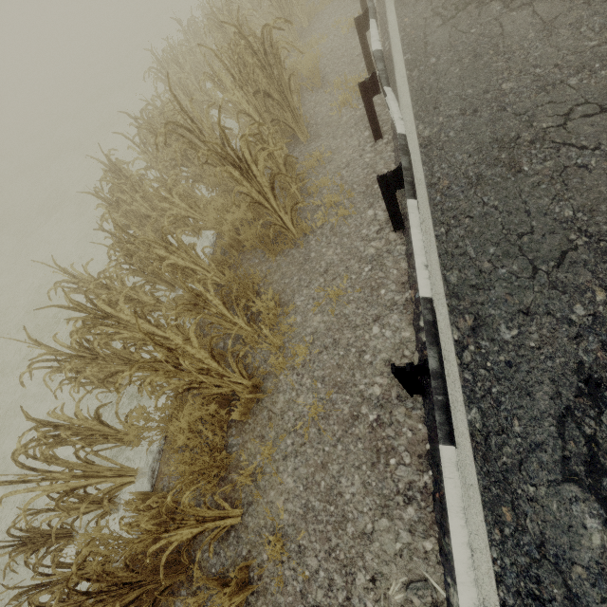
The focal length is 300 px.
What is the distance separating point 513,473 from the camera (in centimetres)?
221

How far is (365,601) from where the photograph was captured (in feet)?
7.84

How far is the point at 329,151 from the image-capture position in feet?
16.9

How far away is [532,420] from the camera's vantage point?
2.28 meters

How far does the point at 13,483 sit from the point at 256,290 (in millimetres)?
3522

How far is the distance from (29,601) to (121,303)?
3313mm

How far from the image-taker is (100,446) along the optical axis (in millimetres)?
5262

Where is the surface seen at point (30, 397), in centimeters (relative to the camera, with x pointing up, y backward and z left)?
(-222, -714, 641)

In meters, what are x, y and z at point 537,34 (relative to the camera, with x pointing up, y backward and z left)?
(3.52, -3.98, -3.06)

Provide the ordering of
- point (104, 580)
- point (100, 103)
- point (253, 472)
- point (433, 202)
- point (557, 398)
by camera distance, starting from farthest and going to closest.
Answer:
point (100, 103)
point (433, 202)
point (253, 472)
point (104, 580)
point (557, 398)

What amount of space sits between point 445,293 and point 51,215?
16.6m

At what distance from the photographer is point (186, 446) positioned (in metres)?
3.85

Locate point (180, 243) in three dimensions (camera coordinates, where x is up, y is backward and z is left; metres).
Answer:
(0.86, -4.36, 1.76)

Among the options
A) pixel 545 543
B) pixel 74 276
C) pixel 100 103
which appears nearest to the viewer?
pixel 545 543

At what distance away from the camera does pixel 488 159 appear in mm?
3484

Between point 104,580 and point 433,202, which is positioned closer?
point 104,580

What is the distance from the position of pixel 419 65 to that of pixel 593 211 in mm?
3816

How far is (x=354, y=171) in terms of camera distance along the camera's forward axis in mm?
4750

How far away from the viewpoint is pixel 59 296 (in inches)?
356

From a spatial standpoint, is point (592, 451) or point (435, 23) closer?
point (592, 451)

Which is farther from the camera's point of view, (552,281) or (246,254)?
(246,254)

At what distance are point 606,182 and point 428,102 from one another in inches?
104
